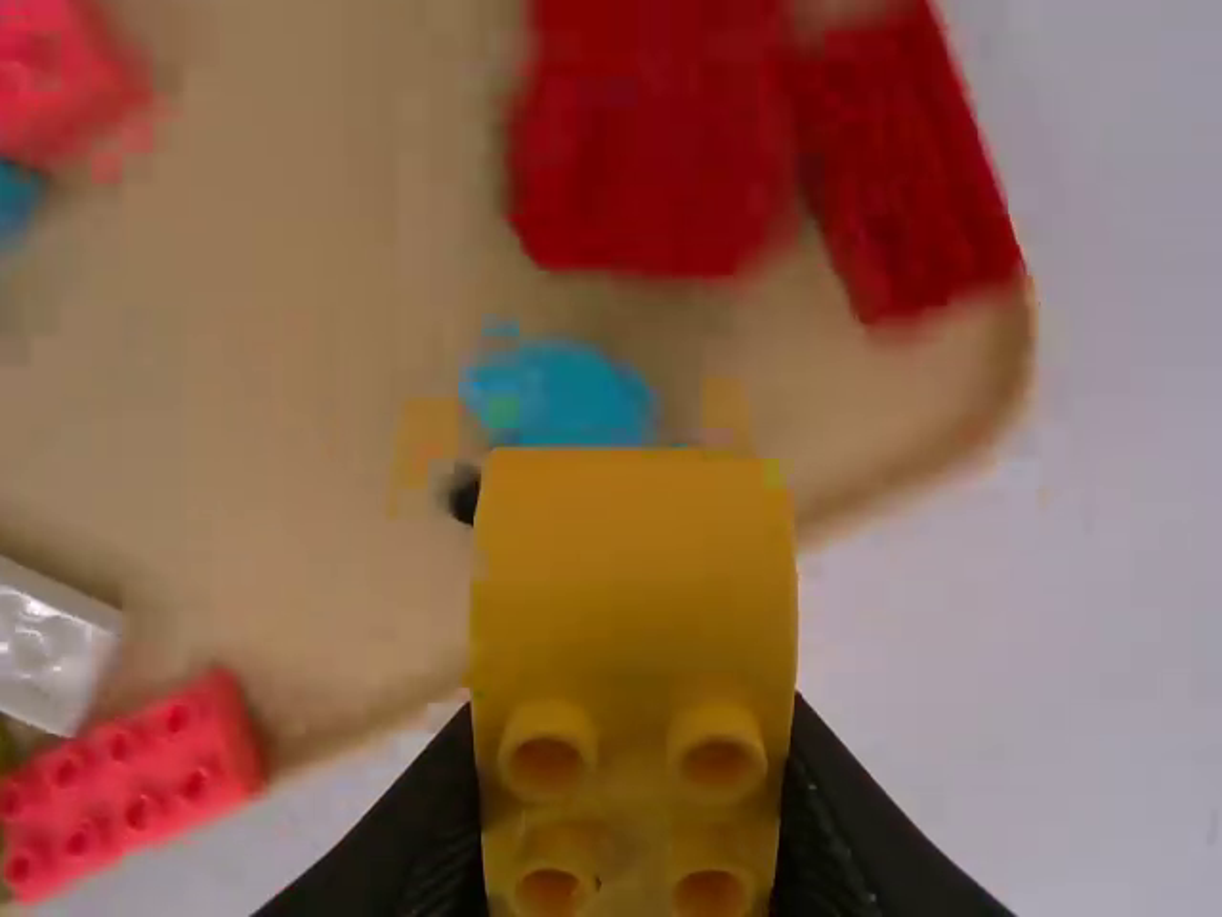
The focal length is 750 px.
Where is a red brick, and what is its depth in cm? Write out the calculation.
Position in the image: (146, 782)
Opposite edges: (95, 727), (151, 844)
Size in pixels = sqrt((151 - 95)^2 + (844 - 727)^2) = 130 px
True size ≈ 3.2 cm
Distance from the camera = focal length * true size / size in pixels = 750 * 3.2 / 130 = 18.5 cm
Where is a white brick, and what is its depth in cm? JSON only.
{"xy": [42, 650], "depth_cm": 17.4}
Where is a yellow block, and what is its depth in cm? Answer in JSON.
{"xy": [634, 595], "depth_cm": 7.2}
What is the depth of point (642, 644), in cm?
7.2
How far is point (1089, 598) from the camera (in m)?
0.200
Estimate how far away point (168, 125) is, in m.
0.169
